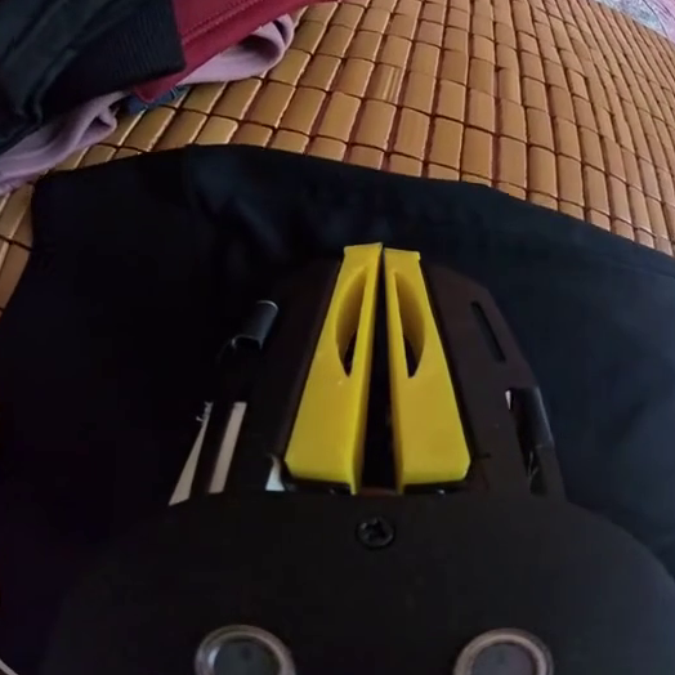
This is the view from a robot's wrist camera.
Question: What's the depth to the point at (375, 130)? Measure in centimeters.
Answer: About 19.7 centimeters.

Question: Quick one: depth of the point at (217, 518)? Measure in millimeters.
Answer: About 57 millimeters.

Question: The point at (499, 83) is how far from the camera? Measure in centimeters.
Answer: About 21.3 centimeters.

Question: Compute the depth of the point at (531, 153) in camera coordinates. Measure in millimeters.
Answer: About 202 millimeters.

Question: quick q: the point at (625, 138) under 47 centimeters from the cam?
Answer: Yes.

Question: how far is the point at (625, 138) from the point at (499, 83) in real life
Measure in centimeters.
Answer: About 13.0 centimeters.

